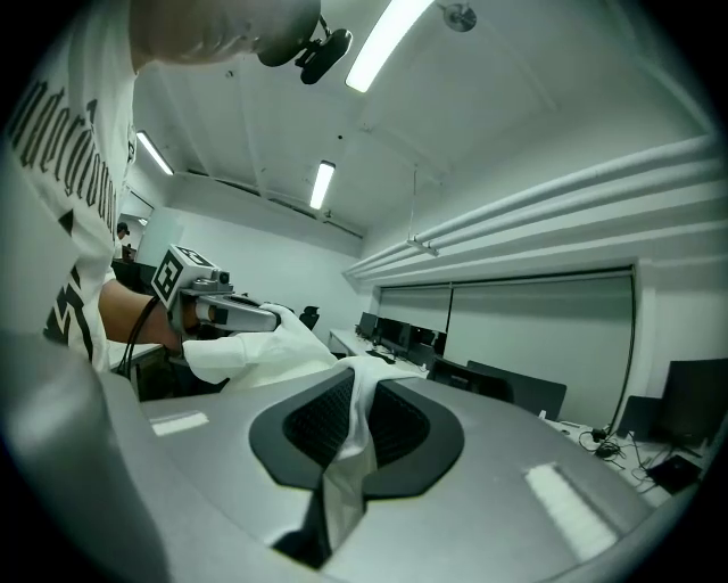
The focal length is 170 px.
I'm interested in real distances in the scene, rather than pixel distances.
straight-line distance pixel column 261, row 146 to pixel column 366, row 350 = 340 cm
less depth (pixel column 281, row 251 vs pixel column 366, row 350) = pixel column 366, row 350
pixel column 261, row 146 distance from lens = 195 cm
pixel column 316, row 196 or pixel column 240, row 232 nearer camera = pixel column 316, row 196
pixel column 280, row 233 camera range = 341 cm
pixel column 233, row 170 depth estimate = 249 cm
